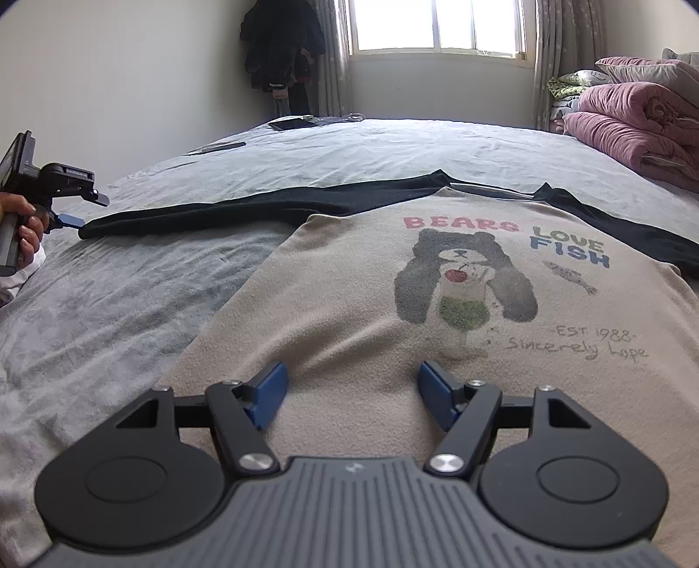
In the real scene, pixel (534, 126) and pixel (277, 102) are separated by 2.0 metres, point to point.
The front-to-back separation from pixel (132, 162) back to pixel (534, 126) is 0.5 metres.
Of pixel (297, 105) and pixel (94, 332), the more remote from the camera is pixel (297, 105).
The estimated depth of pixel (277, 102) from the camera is 2.3 metres.
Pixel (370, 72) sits 2.1 metres from the camera.
